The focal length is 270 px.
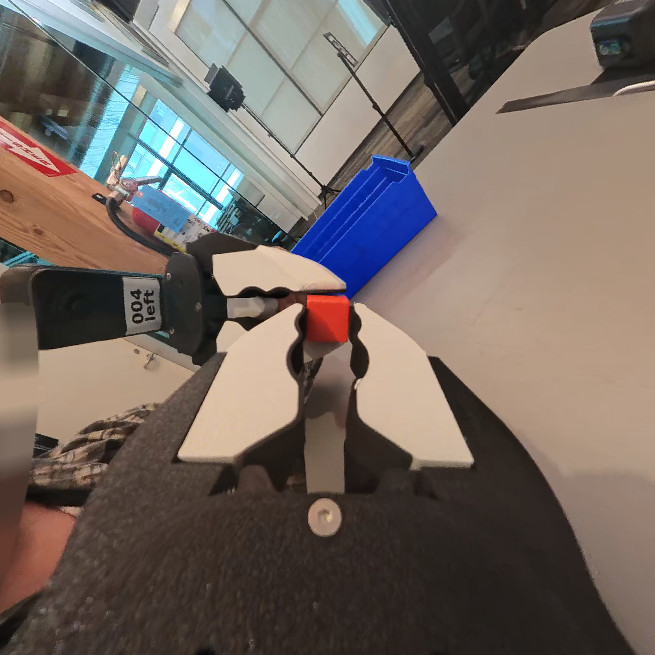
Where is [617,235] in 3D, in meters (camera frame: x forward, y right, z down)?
(0.243, 0.256, -0.081)

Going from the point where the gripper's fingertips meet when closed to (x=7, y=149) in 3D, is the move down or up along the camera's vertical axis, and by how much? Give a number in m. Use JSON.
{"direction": "up", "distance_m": 0.361}

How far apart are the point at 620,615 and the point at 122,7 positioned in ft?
17.877

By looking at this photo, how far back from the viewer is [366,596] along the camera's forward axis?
1.59 inches

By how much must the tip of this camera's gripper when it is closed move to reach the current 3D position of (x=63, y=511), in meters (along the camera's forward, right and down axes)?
(0.110, -0.244, 0.180)

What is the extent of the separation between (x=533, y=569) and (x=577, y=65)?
0.648 m

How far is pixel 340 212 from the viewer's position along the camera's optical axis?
0.631m

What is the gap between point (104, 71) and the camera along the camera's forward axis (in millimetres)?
3079

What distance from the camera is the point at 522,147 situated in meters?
0.399

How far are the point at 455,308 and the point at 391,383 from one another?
11.41 inches

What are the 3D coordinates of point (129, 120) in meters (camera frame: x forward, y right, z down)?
(3.705, -2.675, -2.790)

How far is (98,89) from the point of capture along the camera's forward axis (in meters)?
3.275

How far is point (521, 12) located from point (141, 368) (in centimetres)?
351.9

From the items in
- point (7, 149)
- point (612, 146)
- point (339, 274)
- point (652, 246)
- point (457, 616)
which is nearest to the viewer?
point (457, 616)

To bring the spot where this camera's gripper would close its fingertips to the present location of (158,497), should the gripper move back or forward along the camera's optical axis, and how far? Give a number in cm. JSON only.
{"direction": "back", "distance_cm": 8.9}

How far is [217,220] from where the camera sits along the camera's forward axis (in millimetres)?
4474

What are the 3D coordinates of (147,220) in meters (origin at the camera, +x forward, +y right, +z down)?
(0.664, -0.434, -0.258)

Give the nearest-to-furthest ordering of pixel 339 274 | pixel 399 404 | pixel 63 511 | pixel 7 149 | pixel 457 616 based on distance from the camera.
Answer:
pixel 457 616 → pixel 399 404 → pixel 63 511 → pixel 339 274 → pixel 7 149

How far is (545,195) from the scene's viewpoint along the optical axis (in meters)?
0.324

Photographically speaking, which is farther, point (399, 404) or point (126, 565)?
point (399, 404)

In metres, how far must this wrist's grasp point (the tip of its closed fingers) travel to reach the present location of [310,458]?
0.311

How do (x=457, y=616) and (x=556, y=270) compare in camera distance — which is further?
(x=556, y=270)

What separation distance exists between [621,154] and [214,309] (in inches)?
16.63

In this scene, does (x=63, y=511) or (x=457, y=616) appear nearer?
(x=457, y=616)

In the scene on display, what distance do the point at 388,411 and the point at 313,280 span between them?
0.276ft

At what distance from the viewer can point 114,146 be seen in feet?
12.256

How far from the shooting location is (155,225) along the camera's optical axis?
26.37 inches
